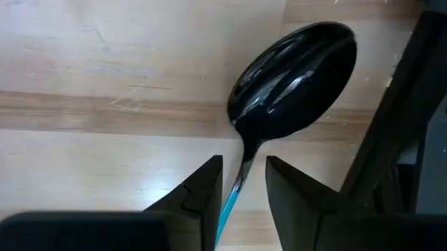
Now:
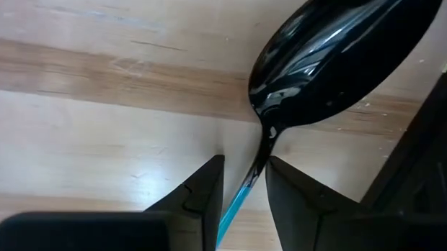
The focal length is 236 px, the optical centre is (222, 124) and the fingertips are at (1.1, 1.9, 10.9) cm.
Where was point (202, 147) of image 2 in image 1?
[193, 161]
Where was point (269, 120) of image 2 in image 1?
[248, 135]
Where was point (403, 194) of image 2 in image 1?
[366, 188]
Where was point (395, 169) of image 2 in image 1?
[360, 168]
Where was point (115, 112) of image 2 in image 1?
[118, 139]
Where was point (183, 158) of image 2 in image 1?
[178, 171]
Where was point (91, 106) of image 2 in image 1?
[99, 136]
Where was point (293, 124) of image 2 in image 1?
[269, 138]
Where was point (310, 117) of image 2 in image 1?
[283, 130]
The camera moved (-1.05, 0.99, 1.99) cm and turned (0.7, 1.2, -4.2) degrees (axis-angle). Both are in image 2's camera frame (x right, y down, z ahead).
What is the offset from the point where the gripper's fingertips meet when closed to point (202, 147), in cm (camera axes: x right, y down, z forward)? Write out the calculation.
In image 1: (193, 161)
Lens distortion: small
With the camera's turn undone = (193, 161) rotated by (-0.7, -1.2, 4.2) degrees = (185, 162)
Disparity in x = 185 - 202 = -17 px
Pixels from centre = 185 - 222 = -37 px
Depth = (focal length × move right - pixels from centre × move ahead) / disparity = (236 × (-1.05) - (-37) × 1.99) / (-17) = (-247.8 - (-73.63)) / (-17) = -174.17 / (-17) = 10.2 cm
Right of the camera = (x - centre x) × depth / focal length = (202 - 222) × 10.2 / 236 = -0.9 cm
Down from the camera = (y - centre y) × depth / focal length = (147 - 124) × 10.2 / 236 = 1.0 cm
Offset = (right, down, depth) - fingertips = (-0.9, 1.0, 10.2) - (1.1, 1.9, 10.9) = (-2.0, -0.9, -0.7) cm
Between the fingers? maybe
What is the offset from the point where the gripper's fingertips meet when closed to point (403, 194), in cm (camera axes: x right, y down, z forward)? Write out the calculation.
In image 1: (366, 188)
Lens distortion: small
With the camera's turn undone = (366, 188) rotated by (-0.7, -1.2, 4.2) degrees = (355, 200)
Disparity in x = 355 - 403 = -48 px
Pixels from centre = 355 - 222 = 133 px
Depth = (focal length × move right - pixels from centre × move ahead) / disparity = (236 × (-1.05) - 133 × 1.99) / (-48) = (-247.8 - 264.67) / (-48) = -512.47 / (-48) = 10.7 cm
Right of the camera = (x - centre x) × depth / focal length = (403 - 222) × 10.7 / 236 = 8.2 cm
Down from the camera = (y - centre y) × depth / focal length = (194 - 124) × 10.7 / 236 = 3.2 cm
Offset = (right, down, depth) - fingertips = (8.2, 3.2, 10.7) - (1.1, 1.9, 10.9) = (7.1, 1.3, -0.2) cm
Between the fingers? no
